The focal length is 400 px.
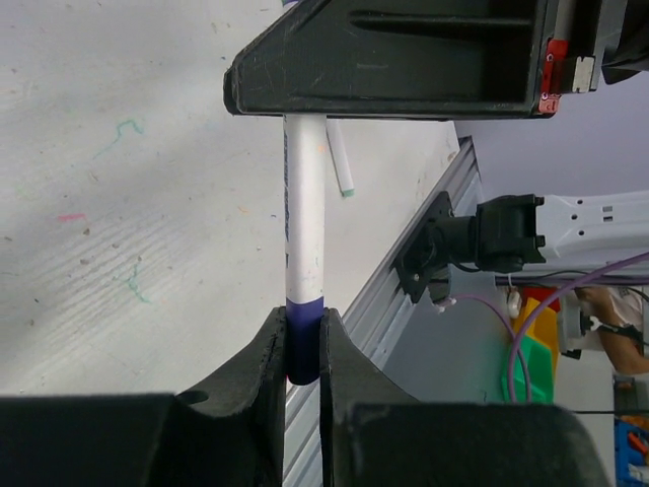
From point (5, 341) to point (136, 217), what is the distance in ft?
0.281

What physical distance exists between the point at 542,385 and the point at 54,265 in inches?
34.83

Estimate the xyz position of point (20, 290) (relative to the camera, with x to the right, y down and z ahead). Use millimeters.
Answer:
(-144, 20, 182)

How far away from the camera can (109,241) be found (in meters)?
0.215

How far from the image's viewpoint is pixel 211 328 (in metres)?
0.266

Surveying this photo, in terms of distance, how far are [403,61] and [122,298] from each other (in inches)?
7.60

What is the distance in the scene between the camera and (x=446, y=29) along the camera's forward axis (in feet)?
0.350

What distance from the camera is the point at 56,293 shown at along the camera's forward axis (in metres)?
0.193

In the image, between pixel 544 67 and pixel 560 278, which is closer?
pixel 544 67

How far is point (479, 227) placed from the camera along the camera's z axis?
47.5 cm

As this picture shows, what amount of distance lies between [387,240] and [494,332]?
1.548ft

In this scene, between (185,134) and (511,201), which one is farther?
(511,201)

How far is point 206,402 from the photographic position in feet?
0.219

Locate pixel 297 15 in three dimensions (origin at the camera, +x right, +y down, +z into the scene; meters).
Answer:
(-0.008, -0.058, 0.098)

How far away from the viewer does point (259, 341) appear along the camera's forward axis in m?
0.106

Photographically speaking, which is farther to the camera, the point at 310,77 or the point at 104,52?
the point at 104,52

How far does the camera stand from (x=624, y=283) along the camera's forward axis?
2.251ft
